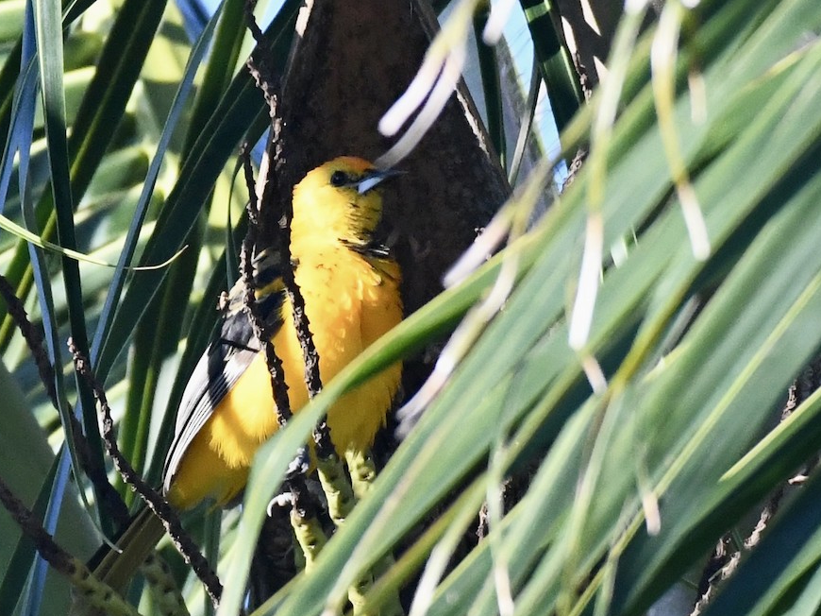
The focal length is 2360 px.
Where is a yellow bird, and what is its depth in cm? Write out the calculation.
Pixel: (241, 363)
Endpoints: (122, 584), (390, 172)
Span in the image = √((390 - 122)² + (584 - 172)²) = 491 px
Real span ≈ 18.0 cm
Depth = focal length × real span / span in the image = 2360 × 18.0 / 491 = 86.5 cm
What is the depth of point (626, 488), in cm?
40.4
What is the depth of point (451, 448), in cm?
39.9
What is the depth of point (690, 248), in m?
0.39
